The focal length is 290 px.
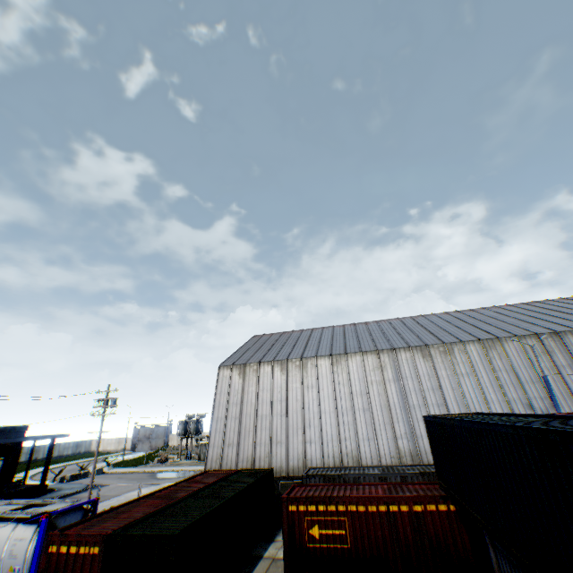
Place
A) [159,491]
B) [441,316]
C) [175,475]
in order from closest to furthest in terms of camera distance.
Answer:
[159,491] < [441,316] < [175,475]

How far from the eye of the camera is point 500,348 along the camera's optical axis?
24203 mm

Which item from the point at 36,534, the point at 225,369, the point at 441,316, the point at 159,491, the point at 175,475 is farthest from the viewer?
the point at 175,475

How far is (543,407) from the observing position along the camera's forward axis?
21.2 m

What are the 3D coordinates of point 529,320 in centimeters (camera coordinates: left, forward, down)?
(-2394, 2822, 331)

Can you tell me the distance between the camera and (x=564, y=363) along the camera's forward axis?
73.6 ft

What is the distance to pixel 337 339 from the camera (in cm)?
3256

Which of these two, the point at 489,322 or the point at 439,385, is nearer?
the point at 439,385

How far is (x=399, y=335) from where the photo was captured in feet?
99.3

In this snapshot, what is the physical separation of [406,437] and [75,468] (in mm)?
58777

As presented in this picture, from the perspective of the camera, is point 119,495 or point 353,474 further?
point 119,495

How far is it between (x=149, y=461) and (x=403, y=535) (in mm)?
55060

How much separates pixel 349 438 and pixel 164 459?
42382 millimetres

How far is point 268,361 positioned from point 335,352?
22.1 feet

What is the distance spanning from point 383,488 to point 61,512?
51.0 ft

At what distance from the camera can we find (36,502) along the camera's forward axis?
15297 mm

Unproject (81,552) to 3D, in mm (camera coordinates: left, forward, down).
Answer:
(7301, 10180, 9464)

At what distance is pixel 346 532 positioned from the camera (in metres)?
12.4

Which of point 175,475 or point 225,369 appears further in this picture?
point 175,475

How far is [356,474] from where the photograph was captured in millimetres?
17203

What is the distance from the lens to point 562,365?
22.4 m

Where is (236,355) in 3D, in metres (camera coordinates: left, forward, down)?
(5.66, 32.66, 7.91)

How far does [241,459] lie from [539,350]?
26.2m
